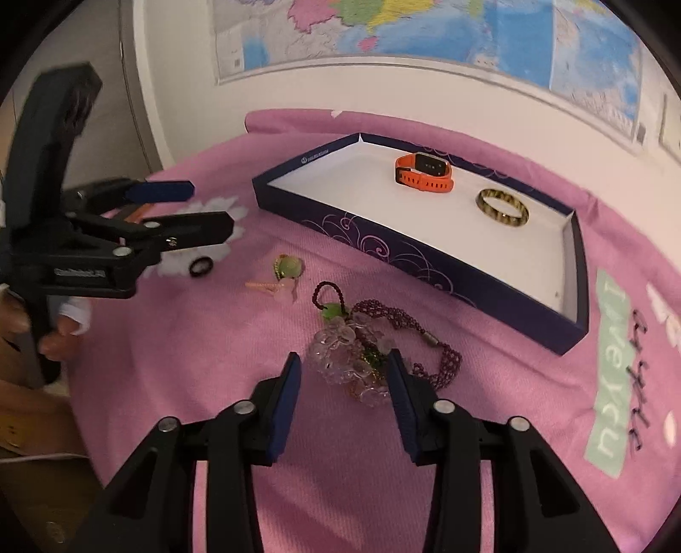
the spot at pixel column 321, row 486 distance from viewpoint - 9.5cm
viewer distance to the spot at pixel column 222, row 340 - 14.7cm
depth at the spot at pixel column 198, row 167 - 34.8cm
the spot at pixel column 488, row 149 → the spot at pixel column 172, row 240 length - 37.0cm
